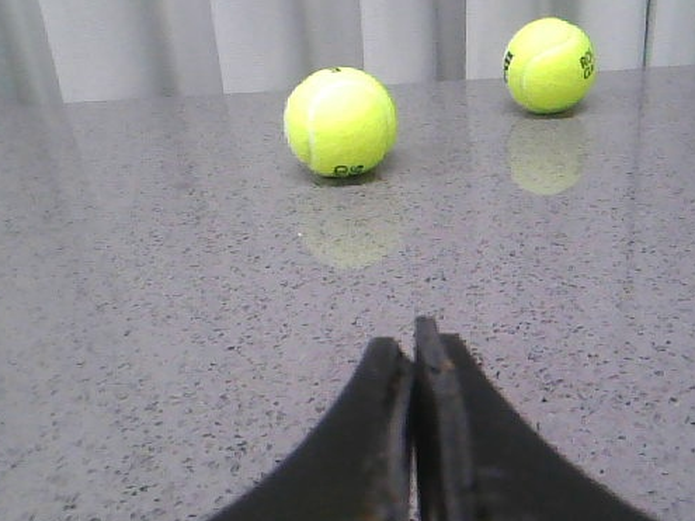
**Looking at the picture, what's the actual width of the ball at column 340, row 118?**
From the image, the width of the ball at column 340, row 118 is estimated at 0.071 metres.

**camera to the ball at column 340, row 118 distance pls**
Looking through the camera, the ball at column 340, row 118 is about 0.415 metres away.

